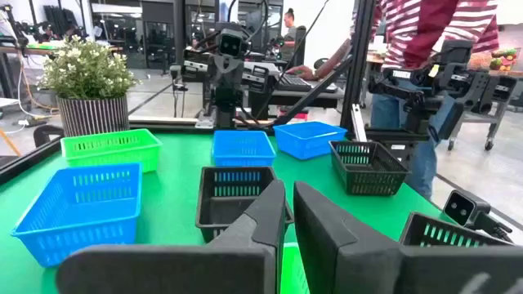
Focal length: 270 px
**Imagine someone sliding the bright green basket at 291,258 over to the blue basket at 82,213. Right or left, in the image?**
Left

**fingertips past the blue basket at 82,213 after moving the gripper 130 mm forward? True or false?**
False

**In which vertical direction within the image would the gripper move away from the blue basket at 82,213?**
Up

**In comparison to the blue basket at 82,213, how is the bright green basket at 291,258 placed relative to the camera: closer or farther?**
Closer

